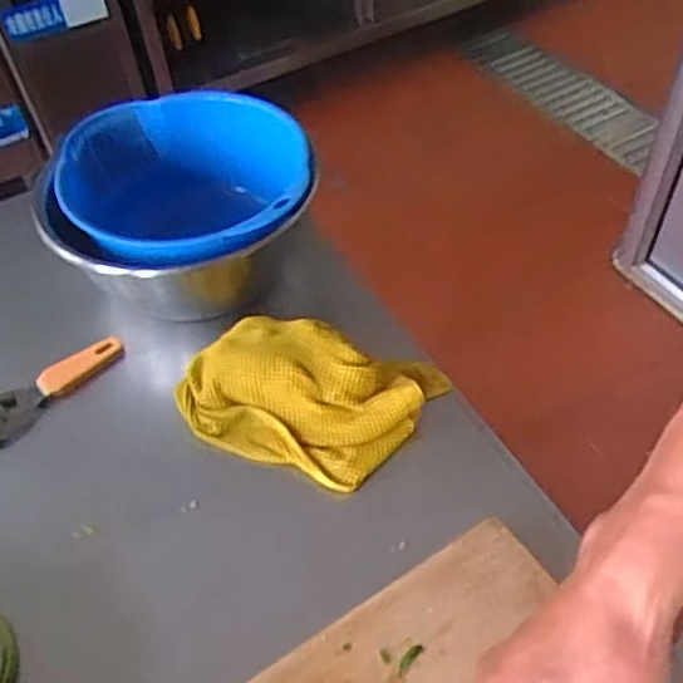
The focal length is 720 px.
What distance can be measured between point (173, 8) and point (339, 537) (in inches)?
92.70

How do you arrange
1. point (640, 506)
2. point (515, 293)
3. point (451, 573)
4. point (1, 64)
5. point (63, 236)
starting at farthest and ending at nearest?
point (1, 64), point (515, 293), point (63, 236), point (451, 573), point (640, 506)

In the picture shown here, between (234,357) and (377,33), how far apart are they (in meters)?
2.24

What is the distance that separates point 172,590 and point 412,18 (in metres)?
2.55

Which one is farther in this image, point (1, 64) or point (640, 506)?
point (1, 64)

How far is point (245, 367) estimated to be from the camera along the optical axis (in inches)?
25.41

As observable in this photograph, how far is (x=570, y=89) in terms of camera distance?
8.053 ft

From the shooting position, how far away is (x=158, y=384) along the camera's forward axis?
2.389ft

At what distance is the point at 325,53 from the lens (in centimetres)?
252.7

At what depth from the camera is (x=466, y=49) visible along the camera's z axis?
261.0 cm

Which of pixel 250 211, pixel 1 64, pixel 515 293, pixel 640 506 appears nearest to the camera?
pixel 640 506

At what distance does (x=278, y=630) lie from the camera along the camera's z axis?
611mm

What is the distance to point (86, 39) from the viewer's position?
2.12 meters

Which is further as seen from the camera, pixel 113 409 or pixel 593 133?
pixel 593 133

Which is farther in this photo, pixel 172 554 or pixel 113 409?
pixel 113 409

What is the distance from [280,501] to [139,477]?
12.6 cm

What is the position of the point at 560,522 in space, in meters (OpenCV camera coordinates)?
(0.174, 0.144, 0.573)

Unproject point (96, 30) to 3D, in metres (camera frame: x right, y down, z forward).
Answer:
(-0.733, -0.928, 2.152)

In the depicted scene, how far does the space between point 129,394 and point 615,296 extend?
1.46 m

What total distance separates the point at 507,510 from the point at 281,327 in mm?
264

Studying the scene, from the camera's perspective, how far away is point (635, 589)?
1.101ft

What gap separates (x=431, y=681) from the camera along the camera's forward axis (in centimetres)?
48.5

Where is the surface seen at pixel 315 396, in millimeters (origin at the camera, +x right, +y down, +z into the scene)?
(-22, 47, 625)
